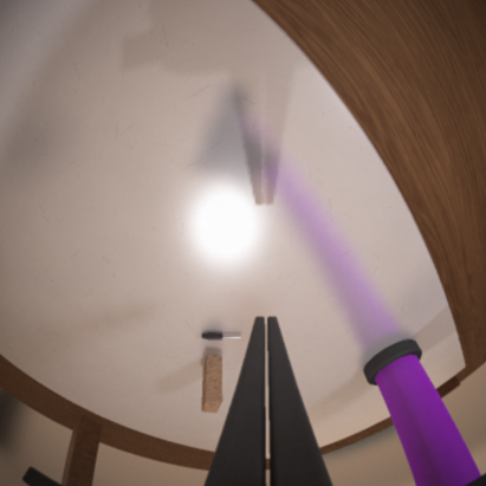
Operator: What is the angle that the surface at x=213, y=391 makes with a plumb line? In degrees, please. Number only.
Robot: 0
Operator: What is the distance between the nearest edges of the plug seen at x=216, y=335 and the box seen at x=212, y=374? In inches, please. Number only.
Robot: 1.3
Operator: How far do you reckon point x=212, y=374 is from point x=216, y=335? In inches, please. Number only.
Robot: 1.8
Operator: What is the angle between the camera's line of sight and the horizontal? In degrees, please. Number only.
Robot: 60
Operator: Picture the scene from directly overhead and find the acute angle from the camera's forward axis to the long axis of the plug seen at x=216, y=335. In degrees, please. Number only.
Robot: 83
